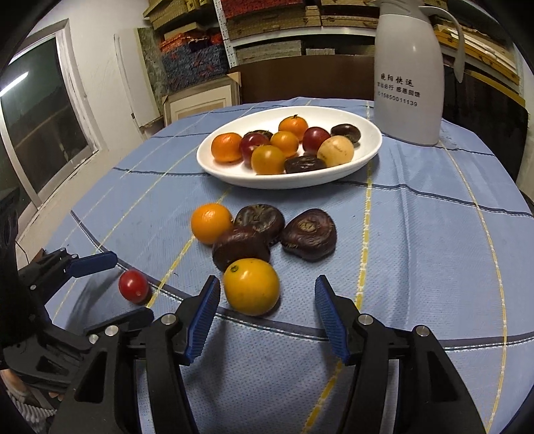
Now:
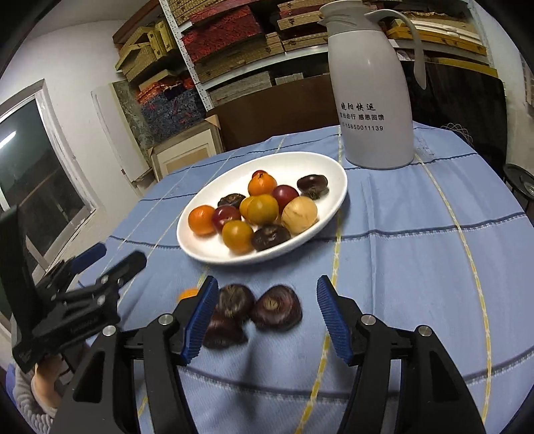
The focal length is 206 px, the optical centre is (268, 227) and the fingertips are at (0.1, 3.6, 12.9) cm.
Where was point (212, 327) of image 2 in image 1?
[240, 238]
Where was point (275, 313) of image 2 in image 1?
[311, 235]
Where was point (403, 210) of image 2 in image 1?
[428, 178]
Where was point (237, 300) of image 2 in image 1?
[266, 219]
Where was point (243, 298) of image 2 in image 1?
[273, 217]
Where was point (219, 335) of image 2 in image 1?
[243, 249]
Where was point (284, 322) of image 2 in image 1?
[322, 245]
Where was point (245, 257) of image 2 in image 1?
[278, 176]
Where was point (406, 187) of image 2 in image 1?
[431, 162]
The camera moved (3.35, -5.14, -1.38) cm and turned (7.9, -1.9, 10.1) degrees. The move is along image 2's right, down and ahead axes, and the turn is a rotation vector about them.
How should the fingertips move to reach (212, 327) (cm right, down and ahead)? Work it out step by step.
Same point in image 1: (240, 238)
Lens distortion: too large to triangulate
Depth by eye ~ 14.8 cm
Right of the camera ~ -4.5 cm
Down from the camera ~ 8.0 cm
Offset = (right, down, depth) - fingertips = (-4.5, 8.0, 14.8) - (0.1, 3.6, 12.9) = (-4.6, 4.4, 1.9) cm
Would closing now pinch that exact spot? no
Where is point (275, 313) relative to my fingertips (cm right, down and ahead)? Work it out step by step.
Same point in image 1: (311, 235)
Lens distortion: too large to triangulate
Depth by eye ~ 16.1 cm
Right of the camera ~ 0.6 cm
Down from the camera ~ 7.1 cm
Offset = (right, down, depth) - fingertips = (0.6, 7.1, 16.1) - (0.1, 3.6, 12.9) = (0.5, 3.5, 3.2) cm
Would closing now pinch that exact spot? no
